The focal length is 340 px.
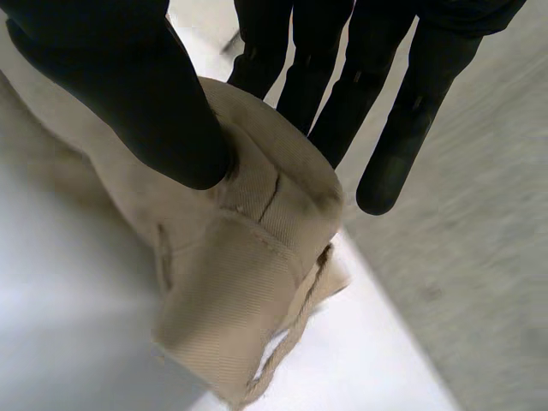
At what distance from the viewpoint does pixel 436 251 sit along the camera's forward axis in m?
0.574

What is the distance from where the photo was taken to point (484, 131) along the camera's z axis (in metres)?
0.532

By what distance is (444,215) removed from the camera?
1.862 ft

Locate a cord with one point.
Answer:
[291,335]

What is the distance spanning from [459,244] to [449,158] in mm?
144

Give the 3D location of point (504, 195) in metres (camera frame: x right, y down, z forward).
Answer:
(0.358, -0.011, 0.511)

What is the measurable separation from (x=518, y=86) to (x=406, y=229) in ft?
0.917

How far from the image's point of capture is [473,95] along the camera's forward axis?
1.781 feet

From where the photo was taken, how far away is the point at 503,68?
0.518 metres

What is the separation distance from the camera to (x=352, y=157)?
677 millimetres

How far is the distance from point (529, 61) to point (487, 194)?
20.5cm

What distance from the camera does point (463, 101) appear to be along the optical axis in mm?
553

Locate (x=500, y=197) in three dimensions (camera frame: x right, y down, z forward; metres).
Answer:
(0.353, -0.008, 0.515)

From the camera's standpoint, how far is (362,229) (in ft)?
2.151

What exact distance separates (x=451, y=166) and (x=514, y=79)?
0.505ft
